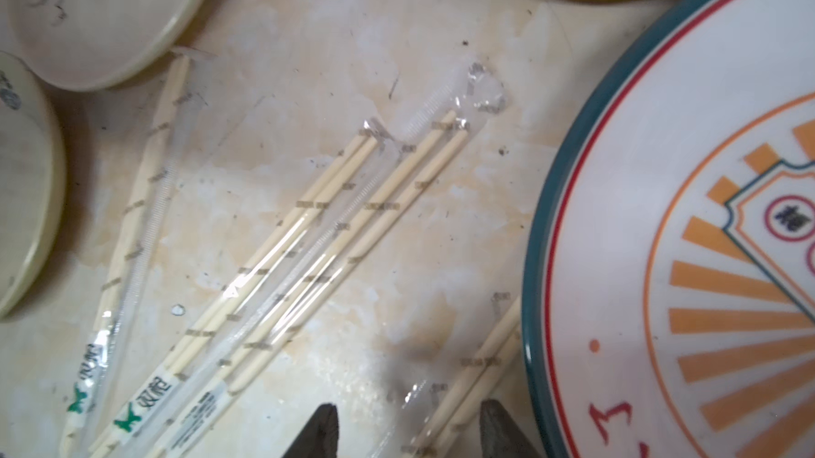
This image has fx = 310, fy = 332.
how far away is the disposable chopsticks at 463,387 from the camera in this shot
Tell me briefly.

I'd say 11.5 centimetres.

What is the separation between the fingertips and the lone packaging at 387,454? Tell me briefly.

Around 3.3 centimetres, I'd say.

how much left or right till im lined up with the disposable chopsticks at 463,387
Tell me briefly.

Should be 2.1 centimetres to the right.

